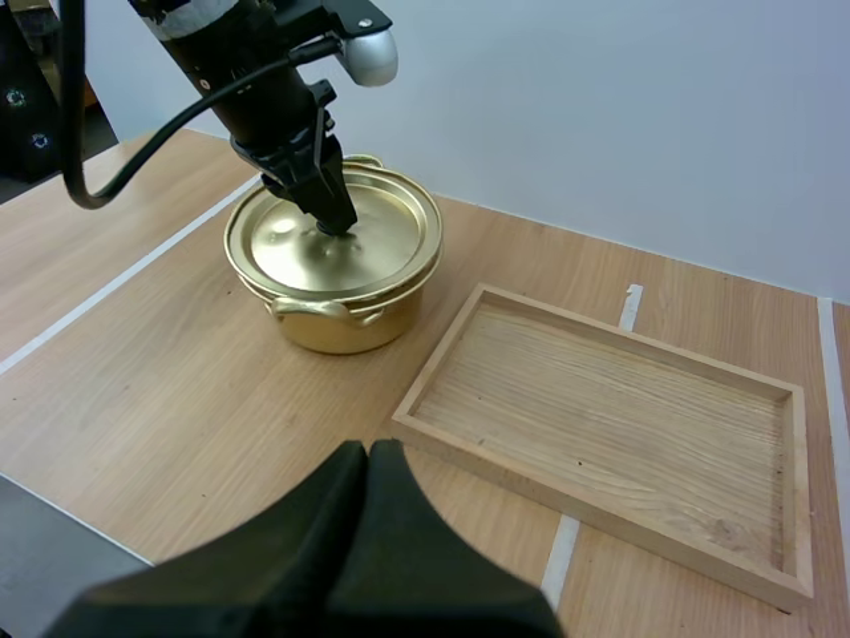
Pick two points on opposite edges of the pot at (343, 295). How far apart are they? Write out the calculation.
Physical span: about 16.1 cm
Edges: (248, 290), (441, 226)
Span in the image = sqrt((441 - 248)^2 + (290 - 226)^2) = 203 px
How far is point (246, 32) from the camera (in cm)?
26.0
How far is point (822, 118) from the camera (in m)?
0.393
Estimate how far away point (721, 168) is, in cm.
44.8
